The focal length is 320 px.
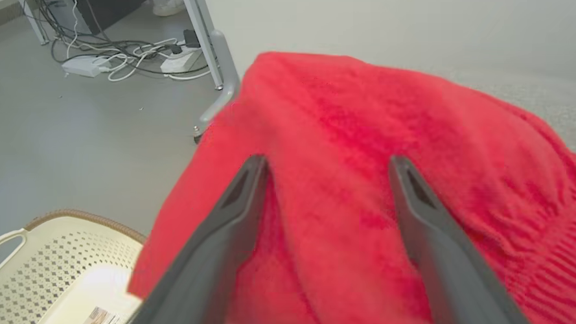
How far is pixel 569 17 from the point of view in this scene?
0.411 m

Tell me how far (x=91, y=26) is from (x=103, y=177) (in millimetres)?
877

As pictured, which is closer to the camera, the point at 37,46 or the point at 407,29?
the point at 407,29

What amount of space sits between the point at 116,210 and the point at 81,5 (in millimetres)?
1025

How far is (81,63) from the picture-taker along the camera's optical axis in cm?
127.5

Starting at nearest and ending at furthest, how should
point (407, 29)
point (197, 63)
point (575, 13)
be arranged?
1. point (575, 13)
2. point (407, 29)
3. point (197, 63)

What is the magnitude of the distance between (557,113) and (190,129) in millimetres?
865

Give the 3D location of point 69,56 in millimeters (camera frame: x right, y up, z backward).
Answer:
(-900, 440, -1400)

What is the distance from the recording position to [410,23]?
21.54 inches

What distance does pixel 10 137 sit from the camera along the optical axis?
109.5cm

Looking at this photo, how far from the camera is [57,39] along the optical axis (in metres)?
1.488

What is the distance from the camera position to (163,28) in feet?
4.748

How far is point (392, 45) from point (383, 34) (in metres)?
0.030

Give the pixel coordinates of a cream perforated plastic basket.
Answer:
[47, 269]

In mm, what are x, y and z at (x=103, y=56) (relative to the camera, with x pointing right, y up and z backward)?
(-705, 410, -1293)

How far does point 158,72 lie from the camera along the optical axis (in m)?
1.153

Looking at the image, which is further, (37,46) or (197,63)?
(37,46)

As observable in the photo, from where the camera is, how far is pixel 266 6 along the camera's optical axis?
2.254 feet
